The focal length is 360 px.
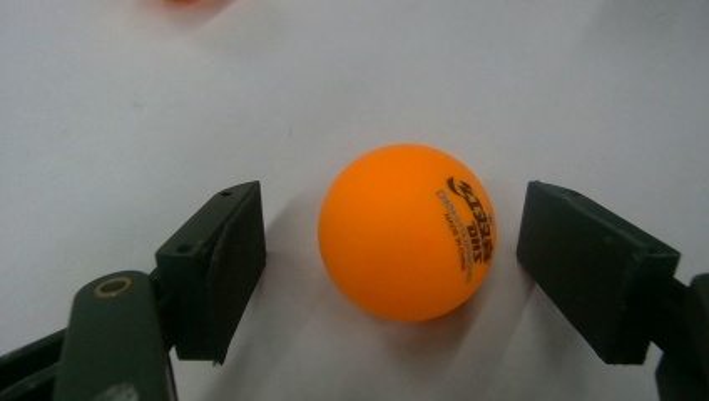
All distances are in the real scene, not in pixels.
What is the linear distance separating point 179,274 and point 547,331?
0.088 m

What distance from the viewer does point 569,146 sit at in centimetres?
12.0

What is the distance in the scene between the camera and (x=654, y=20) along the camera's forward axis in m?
0.148

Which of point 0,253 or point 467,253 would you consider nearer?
point 467,253

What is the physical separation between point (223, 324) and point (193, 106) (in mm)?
91

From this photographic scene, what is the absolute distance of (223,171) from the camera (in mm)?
117

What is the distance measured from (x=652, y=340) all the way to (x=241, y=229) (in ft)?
0.255

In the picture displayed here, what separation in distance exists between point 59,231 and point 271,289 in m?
0.068

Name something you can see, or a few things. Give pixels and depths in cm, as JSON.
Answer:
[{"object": "orange ping-pong ball", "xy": [407, 231], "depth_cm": 6.7}]

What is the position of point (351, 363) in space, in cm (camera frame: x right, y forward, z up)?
(-0.1, 9.0, -4.1)

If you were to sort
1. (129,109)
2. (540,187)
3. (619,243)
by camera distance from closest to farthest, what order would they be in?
1. (619,243)
2. (540,187)
3. (129,109)

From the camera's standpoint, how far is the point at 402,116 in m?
0.126

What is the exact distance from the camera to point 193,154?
12.0cm

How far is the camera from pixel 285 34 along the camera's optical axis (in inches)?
5.75

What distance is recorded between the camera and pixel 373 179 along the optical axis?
0.072 meters

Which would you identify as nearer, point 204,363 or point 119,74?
point 204,363

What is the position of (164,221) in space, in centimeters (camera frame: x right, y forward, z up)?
(-5.7, 10.8, -0.6)

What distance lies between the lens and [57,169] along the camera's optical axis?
118 millimetres
